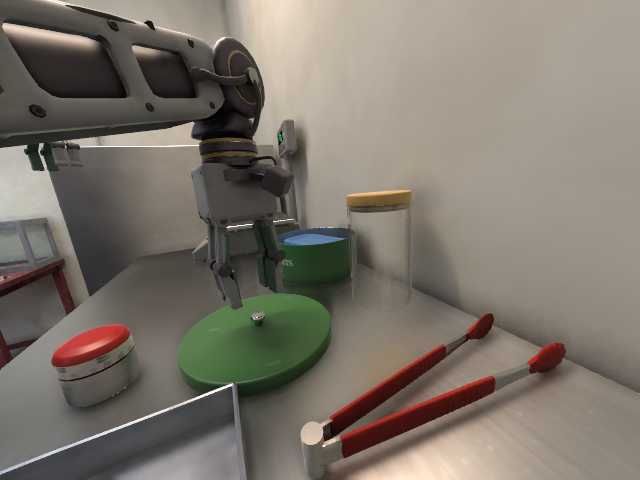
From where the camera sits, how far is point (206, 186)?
0.780 ft

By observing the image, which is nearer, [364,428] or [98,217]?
[364,428]

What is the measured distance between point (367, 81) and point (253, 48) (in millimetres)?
1108

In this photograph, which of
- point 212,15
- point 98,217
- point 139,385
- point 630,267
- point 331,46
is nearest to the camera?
point 630,267

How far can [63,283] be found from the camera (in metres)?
1.63

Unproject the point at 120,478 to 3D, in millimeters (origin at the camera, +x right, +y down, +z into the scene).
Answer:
(-144, 173, 169)

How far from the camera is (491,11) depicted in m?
0.26

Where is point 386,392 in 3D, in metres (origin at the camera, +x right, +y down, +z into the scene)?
(0.058, 0.134, 0.205)

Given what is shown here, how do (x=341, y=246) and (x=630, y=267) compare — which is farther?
(x=341, y=246)

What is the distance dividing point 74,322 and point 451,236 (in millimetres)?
650

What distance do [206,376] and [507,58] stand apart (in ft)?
1.51

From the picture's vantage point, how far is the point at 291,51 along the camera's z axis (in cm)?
77.1

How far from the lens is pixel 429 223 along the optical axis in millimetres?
378

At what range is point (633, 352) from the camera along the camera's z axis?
203mm

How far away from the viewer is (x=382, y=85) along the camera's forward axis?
422 mm

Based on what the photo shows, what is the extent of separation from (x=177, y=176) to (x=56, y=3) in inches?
35.99

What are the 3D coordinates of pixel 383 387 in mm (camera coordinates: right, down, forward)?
(55, 128, 203)

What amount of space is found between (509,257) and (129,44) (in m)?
0.40

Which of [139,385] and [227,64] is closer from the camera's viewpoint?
[227,64]

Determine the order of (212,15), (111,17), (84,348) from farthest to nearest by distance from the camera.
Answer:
(212,15)
(84,348)
(111,17)

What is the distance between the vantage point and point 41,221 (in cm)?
150.9

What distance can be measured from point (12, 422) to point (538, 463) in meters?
0.45

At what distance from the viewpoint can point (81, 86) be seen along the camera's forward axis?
13.9 cm
